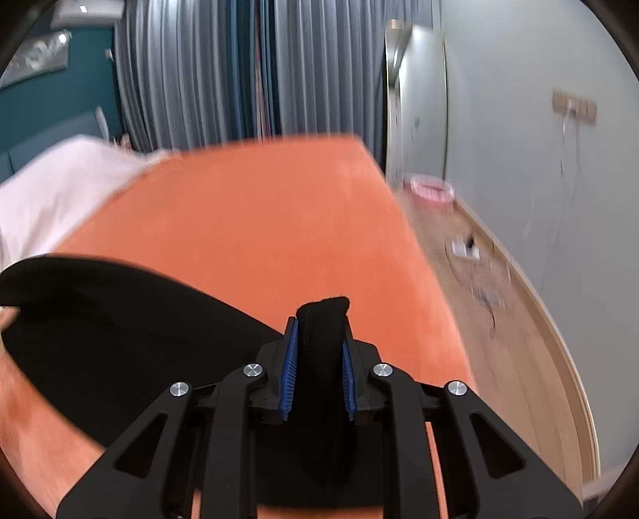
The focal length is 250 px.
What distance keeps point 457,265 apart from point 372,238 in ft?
2.971

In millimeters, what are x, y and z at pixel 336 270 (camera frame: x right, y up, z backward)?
(29, -15, -367)

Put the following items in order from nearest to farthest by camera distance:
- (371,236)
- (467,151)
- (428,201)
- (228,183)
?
(371,236) < (228,183) < (467,151) < (428,201)

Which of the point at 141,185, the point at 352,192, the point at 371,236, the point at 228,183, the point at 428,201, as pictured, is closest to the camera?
the point at 371,236

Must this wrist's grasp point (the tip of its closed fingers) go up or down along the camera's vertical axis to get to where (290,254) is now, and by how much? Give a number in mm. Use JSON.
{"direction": "up", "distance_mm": 48}

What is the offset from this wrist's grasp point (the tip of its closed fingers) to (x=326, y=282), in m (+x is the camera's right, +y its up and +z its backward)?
(0.013, 0.005, -0.219)

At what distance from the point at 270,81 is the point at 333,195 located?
1426 mm

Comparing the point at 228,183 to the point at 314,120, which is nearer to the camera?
the point at 228,183

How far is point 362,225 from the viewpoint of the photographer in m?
0.473

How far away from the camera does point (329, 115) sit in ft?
5.096

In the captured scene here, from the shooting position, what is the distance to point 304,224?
49.0 centimetres

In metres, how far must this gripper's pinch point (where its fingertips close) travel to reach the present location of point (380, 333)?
0.166

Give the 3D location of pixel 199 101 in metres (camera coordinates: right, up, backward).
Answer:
(-0.937, 1.276, -1.511)

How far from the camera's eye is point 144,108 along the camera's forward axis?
1.503m

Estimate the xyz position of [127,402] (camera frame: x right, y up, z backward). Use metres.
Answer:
(-0.177, -0.133, -0.151)

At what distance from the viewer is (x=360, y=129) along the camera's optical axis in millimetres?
1601

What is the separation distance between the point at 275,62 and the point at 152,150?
1369mm

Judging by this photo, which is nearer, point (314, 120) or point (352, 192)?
point (352, 192)

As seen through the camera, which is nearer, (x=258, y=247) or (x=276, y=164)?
(x=258, y=247)

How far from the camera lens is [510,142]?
81.0 centimetres

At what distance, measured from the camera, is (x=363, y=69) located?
4.357 ft

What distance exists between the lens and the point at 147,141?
5.595ft

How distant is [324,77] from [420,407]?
6.112ft

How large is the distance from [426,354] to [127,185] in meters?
1.436

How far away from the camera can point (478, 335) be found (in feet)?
2.568

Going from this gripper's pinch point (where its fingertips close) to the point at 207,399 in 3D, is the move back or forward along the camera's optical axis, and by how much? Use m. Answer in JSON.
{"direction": "back", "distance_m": 0.058}

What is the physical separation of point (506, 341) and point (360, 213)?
816 millimetres
